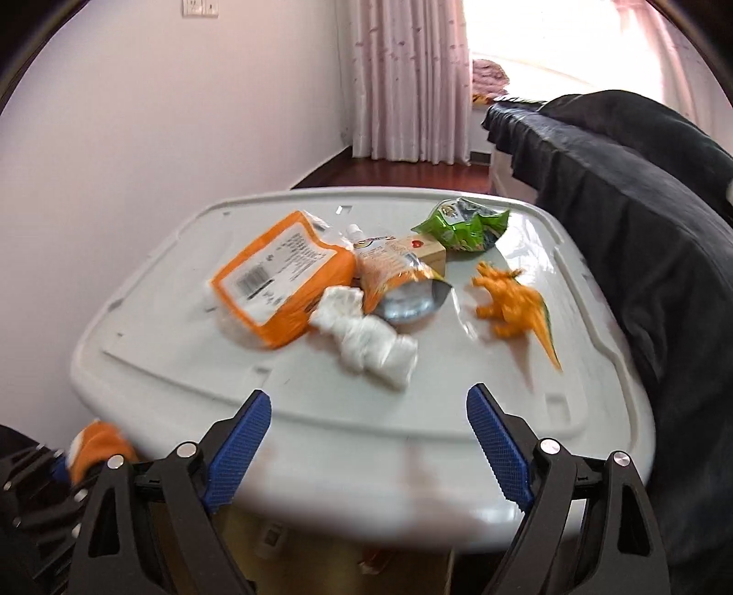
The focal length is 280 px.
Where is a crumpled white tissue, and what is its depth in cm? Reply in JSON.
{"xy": [367, 339], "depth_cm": 18.4}
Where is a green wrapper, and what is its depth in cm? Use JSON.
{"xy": [463, 224], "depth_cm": 26.4}
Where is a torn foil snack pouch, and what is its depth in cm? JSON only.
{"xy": [403, 289], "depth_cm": 19.6}
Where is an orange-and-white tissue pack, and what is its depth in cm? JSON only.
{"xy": [275, 289], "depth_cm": 22.4}
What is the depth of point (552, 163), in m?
0.367
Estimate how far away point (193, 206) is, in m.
0.690
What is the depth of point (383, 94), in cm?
138.2
